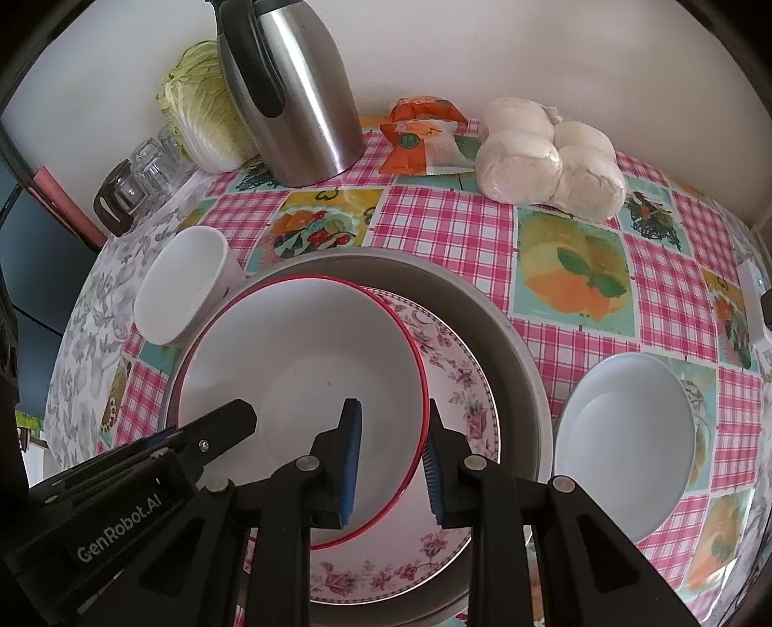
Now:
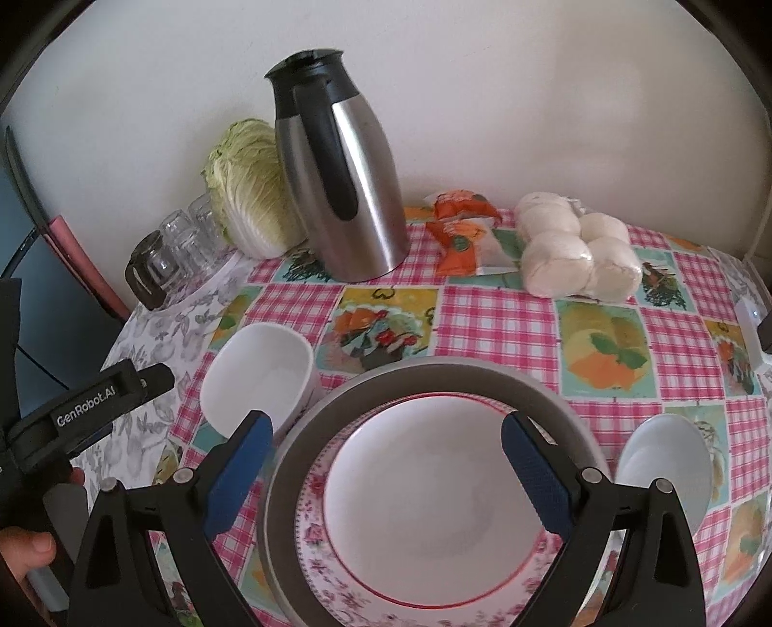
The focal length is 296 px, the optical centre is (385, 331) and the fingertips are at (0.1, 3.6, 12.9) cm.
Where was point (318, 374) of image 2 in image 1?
[243, 276]
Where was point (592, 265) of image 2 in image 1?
[560, 169]
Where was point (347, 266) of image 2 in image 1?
[294, 171]
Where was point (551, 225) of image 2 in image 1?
[515, 125]
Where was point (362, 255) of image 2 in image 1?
[307, 158]
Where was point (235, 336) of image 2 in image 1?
[170, 243]
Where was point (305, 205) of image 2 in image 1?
[247, 111]
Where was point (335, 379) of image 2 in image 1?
[255, 279]
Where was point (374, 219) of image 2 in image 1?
[320, 121]
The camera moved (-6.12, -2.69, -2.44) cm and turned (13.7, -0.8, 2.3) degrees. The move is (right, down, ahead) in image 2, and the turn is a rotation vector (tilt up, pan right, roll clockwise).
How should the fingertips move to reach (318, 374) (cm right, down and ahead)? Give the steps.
In image 1: (243, 276)
Lens distortion: too large to triangulate
Depth ~ 24.4 cm
Right of the camera ~ -5.7 cm
Down from the camera ~ 3.7 cm
From the fingertips = (right, down, depth) - fingertips = (-5.7, 3.7, 24.4) - (0.1, 3.6, 12.9) = (-5.8, 0.1, 11.5) cm
If I closed now, would that point be between the fingertips? no
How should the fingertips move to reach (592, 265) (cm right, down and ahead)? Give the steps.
In image 1: (560, 169)
Lens distortion: too large to triangulate
Depth ~ 23.5 cm
Right of the camera ~ 20.5 cm
Down from the camera ~ -6.5 cm
From the fingertips = (right, down, depth) - fingertips = (20.5, -6.5, 23.5) - (0.1, 3.6, 12.9) = (20.4, -10.1, 10.6) cm
If I closed now, would that point be between the fingertips? no
